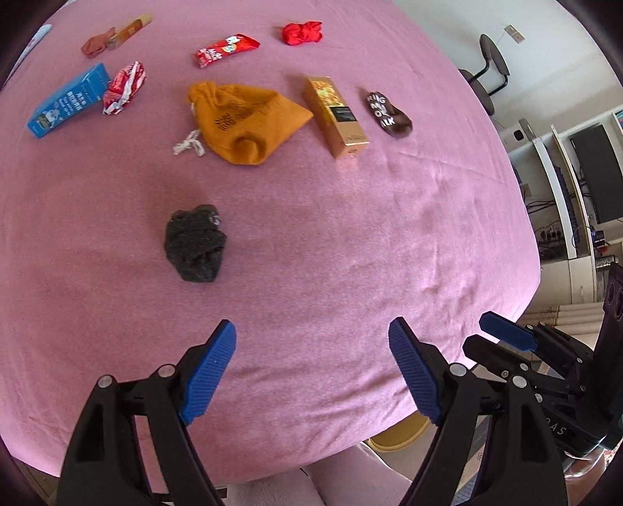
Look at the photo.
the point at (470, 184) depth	383 mm.
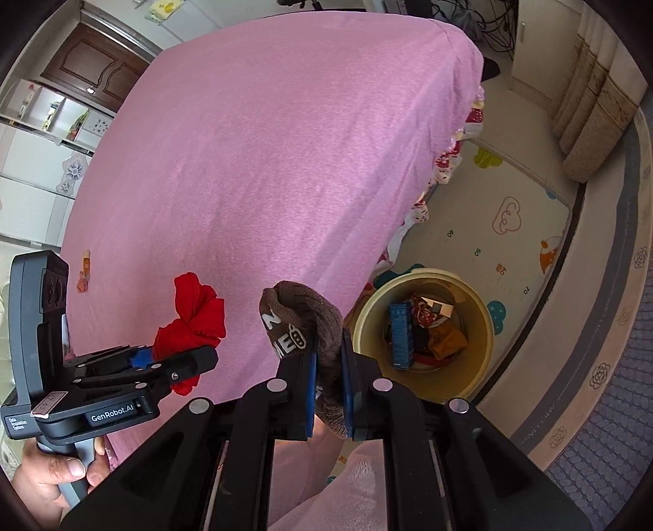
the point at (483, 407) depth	514 mm.
